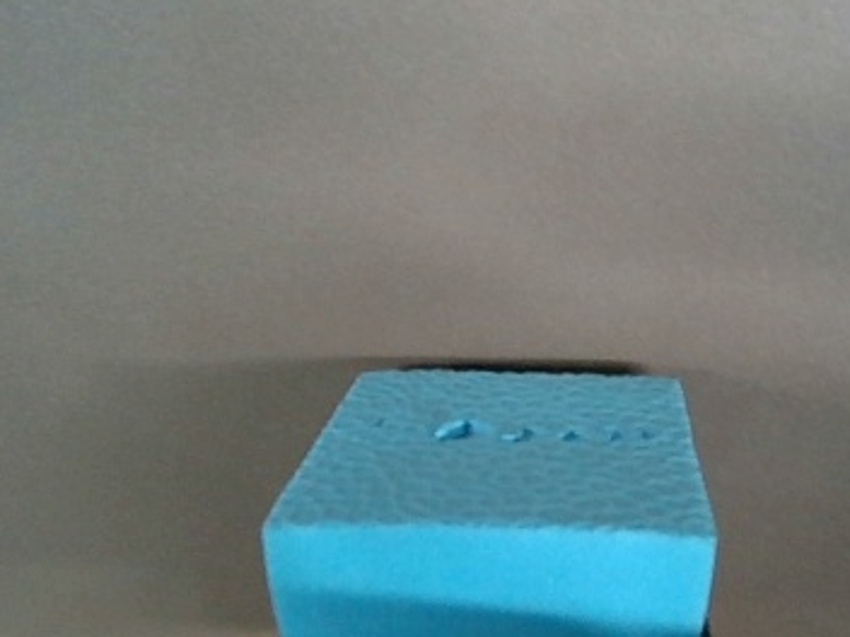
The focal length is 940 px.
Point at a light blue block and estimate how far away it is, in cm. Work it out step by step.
Pixel: (493, 539)
Edges: (278, 627), (701, 627)
Span in the image = 701 - 278 = 423 px
True span: about 5.6 cm
Depth = focal length * true span / span in the image = 940 * 5.6 / 423 = 12.4 cm
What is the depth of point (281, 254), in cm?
17.4
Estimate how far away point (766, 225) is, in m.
0.172
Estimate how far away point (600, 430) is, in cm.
14.8
